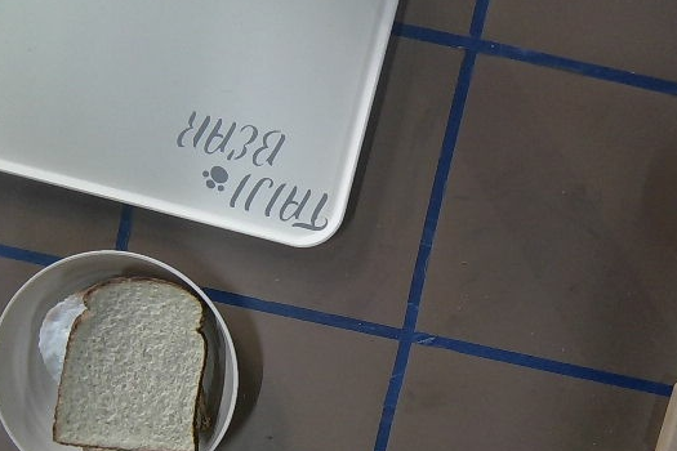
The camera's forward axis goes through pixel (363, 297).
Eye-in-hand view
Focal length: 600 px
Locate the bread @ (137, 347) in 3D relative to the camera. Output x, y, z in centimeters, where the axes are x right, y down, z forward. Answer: (-17.6, 3.9, 46.4)
